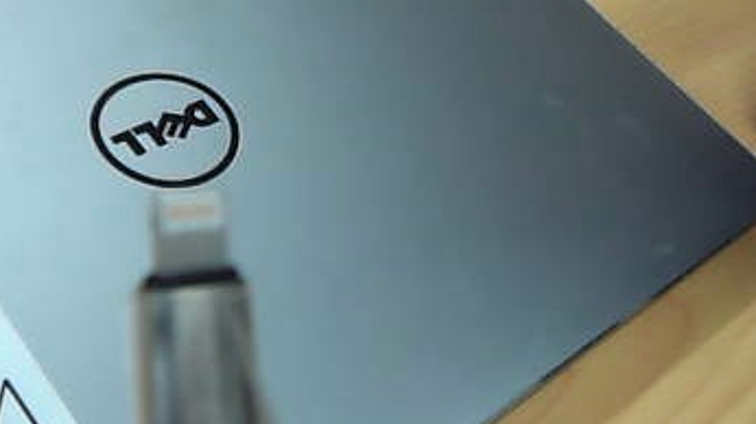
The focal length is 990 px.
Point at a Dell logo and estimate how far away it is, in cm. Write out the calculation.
Pixel: (162, 125)
Edge pixels: (90, 130), (237, 130)
Size in the image = 237 − 90 = 147 px
Real size ≈ 4.0 cm
Distance from the camera = focal length × real size ÷ size in the image = 990 × 4.0 ÷ 147 = 26.9 cm
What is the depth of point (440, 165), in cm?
28.7
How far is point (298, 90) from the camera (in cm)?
29.1
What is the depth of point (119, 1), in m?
0.294
